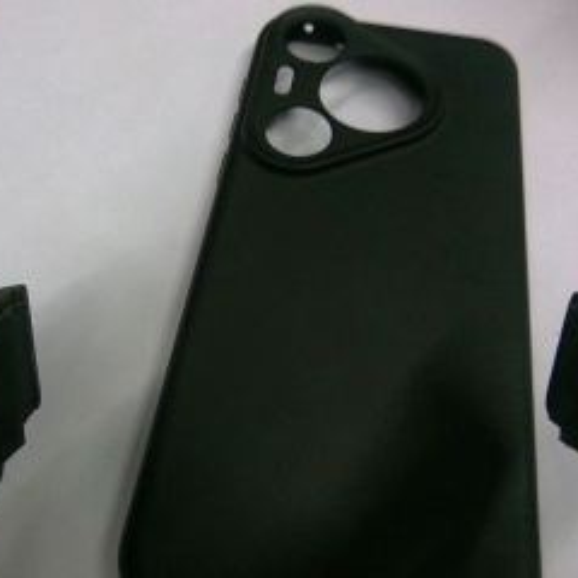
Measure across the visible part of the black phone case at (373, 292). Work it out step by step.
Physical size: about 7.6 cm
Edge pixels: (191, 292), (526, 292)
Size in pixels = 526 - 191 = 335 px
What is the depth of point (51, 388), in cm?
12.0
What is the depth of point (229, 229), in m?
0.125
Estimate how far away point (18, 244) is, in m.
0.136
